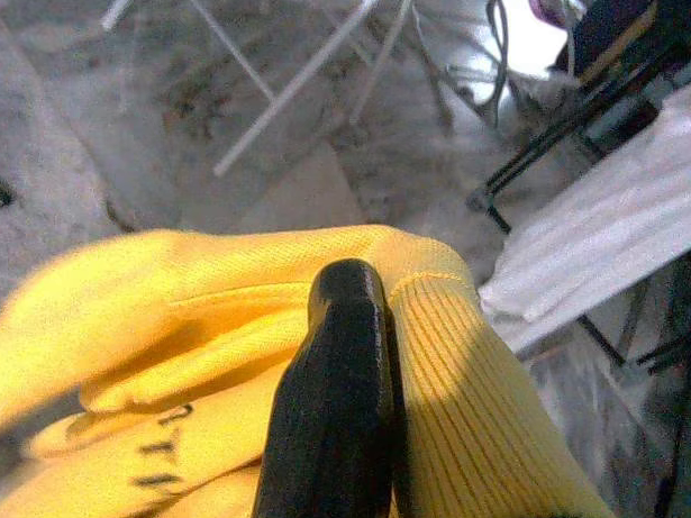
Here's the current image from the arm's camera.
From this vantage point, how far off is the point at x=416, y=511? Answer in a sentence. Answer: From the lens, the point at x=416, y=511 is about 2.2 inches away.
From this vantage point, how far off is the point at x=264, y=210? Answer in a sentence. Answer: From the lens, the point at x=264, y=210 is about 35.9 inches away.
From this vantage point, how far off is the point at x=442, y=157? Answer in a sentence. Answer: From the lens, the point at x=442, y=157 is about 48.7 inches away.
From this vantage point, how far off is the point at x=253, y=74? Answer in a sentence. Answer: From the lens, the point at x=253, y=74 is about 32.9 inches away.
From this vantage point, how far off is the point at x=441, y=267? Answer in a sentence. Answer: From the lens, the point at x=441, y=267 is about 3.5 inches away.
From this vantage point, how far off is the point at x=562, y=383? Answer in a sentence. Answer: From the lens, the point at x=562, y=383 is about 41.0 inches away.
